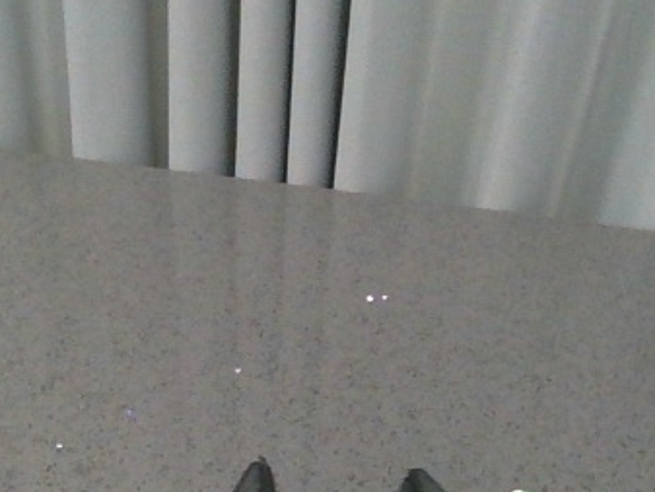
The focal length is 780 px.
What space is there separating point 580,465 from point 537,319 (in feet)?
0.505

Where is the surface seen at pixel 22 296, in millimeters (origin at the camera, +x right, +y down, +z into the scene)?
(-222, 36, 547)

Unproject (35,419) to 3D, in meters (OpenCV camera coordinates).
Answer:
(-0.169, 0.100, 0.431)

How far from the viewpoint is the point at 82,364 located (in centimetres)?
48.2

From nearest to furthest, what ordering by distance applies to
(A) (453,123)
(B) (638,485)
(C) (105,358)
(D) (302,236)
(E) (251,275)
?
1. (B) (638,485)
2. (C) (105,358)
3. (E) (251,275)
4. (D) (302,236)
5. (A) (453,123)

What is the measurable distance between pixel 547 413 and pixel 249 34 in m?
0.411

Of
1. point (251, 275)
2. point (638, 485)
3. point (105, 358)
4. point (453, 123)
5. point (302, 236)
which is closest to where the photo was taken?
point (638, 485)

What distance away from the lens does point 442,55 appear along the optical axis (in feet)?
2.310

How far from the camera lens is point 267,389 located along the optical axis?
0.473 meters

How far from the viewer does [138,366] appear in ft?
1.590

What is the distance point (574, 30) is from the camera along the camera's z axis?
2.234 ft

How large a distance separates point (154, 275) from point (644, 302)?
0.373 meters

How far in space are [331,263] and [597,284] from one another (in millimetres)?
209

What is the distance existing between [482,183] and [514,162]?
34mm

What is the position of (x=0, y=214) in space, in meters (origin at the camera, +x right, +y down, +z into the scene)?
(-0.285, -0.027, 0.661)

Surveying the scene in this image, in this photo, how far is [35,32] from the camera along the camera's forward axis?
74.3 centimetres

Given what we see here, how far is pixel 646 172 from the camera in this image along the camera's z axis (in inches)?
28.40

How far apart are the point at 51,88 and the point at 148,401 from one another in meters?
0.429

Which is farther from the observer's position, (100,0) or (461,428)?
(100,0)

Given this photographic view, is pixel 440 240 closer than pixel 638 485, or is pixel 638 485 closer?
pixel 638 485

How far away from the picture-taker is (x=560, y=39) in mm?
682

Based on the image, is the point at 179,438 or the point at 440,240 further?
the point at 440,240

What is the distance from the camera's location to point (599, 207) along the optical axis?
0.757 metres
